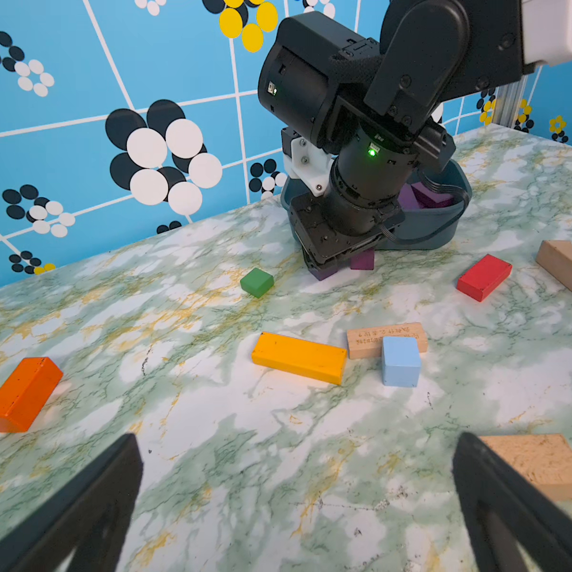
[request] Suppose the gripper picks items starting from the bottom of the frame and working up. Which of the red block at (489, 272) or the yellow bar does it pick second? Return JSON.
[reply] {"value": "the red block"}
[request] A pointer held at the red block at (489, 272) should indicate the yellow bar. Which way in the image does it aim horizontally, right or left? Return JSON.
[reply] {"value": "left"}
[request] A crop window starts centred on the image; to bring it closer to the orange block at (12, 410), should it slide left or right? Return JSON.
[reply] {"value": "left"}
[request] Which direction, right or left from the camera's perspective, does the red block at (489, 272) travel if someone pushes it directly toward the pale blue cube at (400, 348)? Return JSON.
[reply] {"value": "left"}
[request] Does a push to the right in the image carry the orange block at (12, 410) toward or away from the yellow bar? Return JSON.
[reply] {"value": "toward"}
